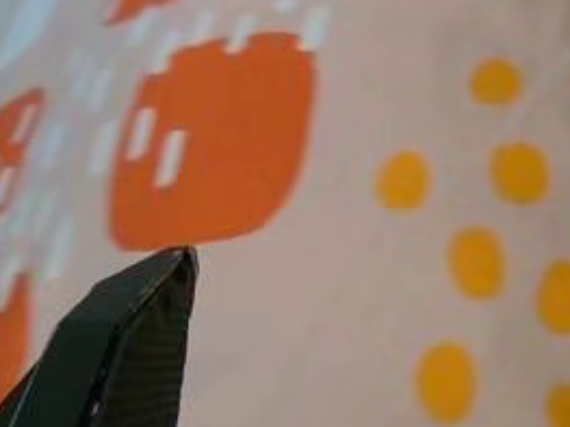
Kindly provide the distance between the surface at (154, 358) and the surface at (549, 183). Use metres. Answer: Straight line: 0.113 metres.
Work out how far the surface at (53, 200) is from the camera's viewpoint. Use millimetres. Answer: Roughly 246 millimetres.
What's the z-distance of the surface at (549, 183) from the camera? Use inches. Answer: Its depth is about 7.2 inches.
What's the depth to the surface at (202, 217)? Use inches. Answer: Roughly 8.0 inches from the viewpoint.
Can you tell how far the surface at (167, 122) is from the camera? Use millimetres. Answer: Roughly 232 millimetres.
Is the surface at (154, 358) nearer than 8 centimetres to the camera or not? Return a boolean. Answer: false
